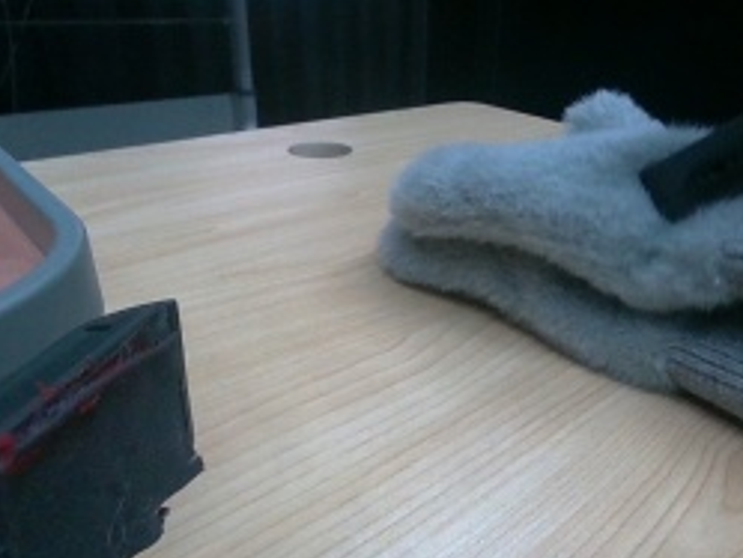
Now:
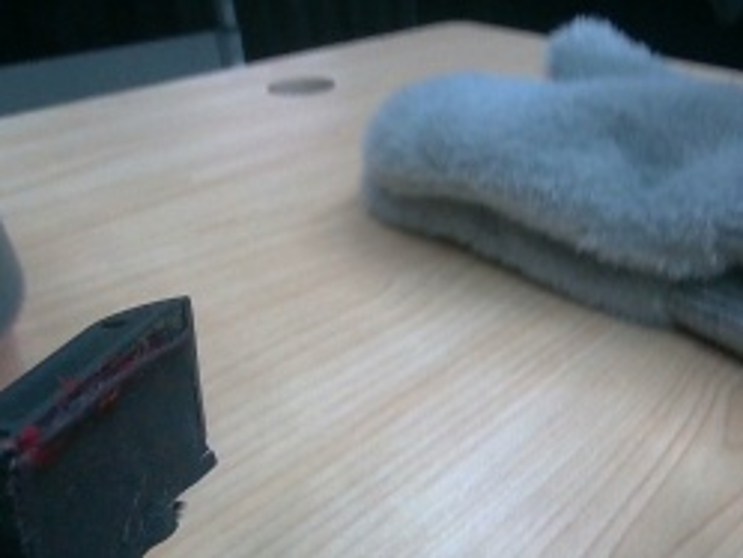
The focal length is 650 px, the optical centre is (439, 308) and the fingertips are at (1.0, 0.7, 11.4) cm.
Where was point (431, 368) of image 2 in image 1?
[443, 419]
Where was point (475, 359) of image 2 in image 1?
[486, 413]
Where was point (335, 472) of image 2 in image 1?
[351, 513]
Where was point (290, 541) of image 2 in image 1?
out of view
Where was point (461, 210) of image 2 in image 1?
[483, 259]
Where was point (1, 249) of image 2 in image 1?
[90, 273]
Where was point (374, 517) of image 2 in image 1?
[388, 557]
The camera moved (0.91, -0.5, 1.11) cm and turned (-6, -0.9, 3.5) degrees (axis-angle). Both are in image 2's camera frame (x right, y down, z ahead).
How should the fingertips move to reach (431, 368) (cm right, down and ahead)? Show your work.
Match in image 1: (443, 419)
Lens distortion: small
Corrected for the turn = (443, 419) rotated by (6, 0.9, -3.5) degrees = (458, 349)
Shift in x = 458 − 431 = 27 px
Pixels from centre = 458 − 439 = 19 px
Depth = (focal length × move right − pixels from centre × move ahead) ÷ shift = (650 × 0.91 − 19 × 1.11) ÷ 27 = (591.5 − 21.09) ÷ 27 = 570.41 ÷ 27 = 21.1 cm
Right of the camera = (x − centre x) × depth ÷ focal length = (431 − 439) × 21.1 ÷ 650 = -0.3 cm
Down from the camera = (y − centre y) × depth ÷ focal length = (368 − 308) × 21.1 ÷ 650 = 1.9 cm
From the fingertips = (right, down, depth) − fingertips = (-0.3, 1.9, 21.1) − (1.0, 0.7, 11.4) = (-1.3, 1.2, 9.7) cm
Between the fingers? no
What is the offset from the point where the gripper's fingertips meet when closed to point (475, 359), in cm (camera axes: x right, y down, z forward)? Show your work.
Match in image 1: (486, 413)
Lens distortion: small
Corrected for the turn = (486, 413) rotated by (6, 0.9, -3.5) degrees = (500, 341)
Shift in x = 500 − 475 = 25 px
Pixels from centre = 500 − 439 = 61 px
Depth = (focal length × move right − pixels from centre × move ahead) ÷ shift = (650 × 0.91 − 61 × 1.11) ÷ 25 = (591.5 − 67.71) ÷ 25 = 523.79 ÷ 25 = 21.0 cm
Right of the camera = (x − centre x) × depth ÷ focal length = (475 − 439) × 21.0 ÷ 650 = 1.2 cm
Down from the camera = (y − centre y) × depth ÷ focal length = (359 − 308) × 21.0 ÷ 650 = 1.6 cm
From the fingertips = (right, down, depth) − fingertips = (1.2, 1.6, 21.0) − (1.0, 0.7, 11.4) = (0.2, 0.9, 9.6) cm
Between the fingers? no
